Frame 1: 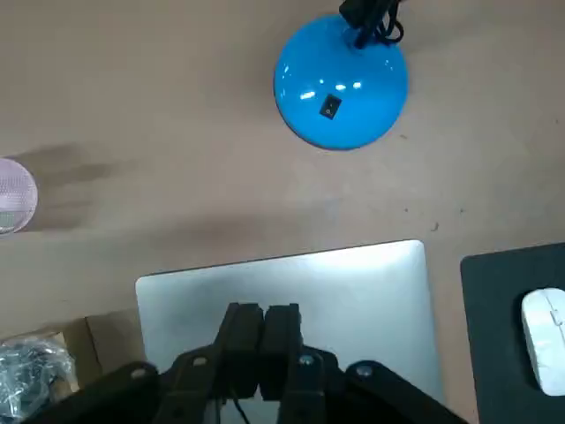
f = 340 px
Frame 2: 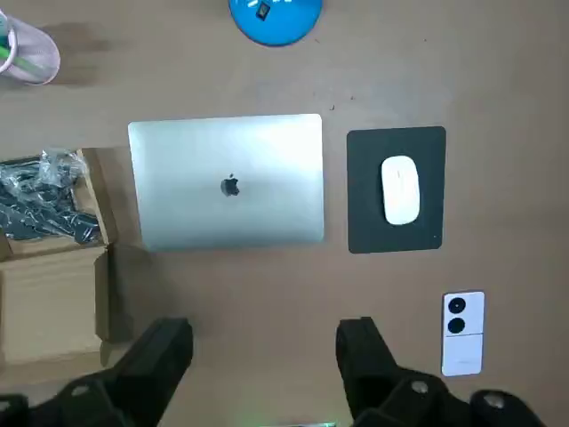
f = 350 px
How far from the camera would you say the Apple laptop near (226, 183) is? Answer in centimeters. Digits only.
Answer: 56.2
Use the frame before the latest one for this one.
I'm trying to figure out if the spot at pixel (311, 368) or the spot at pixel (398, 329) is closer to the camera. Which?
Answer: spot at pixel (311, 368)
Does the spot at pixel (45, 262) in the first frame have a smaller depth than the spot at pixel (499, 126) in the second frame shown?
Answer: Yes
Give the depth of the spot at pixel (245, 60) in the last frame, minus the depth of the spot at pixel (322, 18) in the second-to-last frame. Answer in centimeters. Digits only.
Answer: 17.9
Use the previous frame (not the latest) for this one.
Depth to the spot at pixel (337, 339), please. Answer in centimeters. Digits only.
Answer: 36.3
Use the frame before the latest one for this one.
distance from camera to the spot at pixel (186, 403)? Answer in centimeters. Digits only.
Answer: 8.0
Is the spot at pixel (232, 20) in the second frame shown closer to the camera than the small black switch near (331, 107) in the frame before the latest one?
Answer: No
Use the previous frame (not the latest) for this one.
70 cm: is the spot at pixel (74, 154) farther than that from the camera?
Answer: No
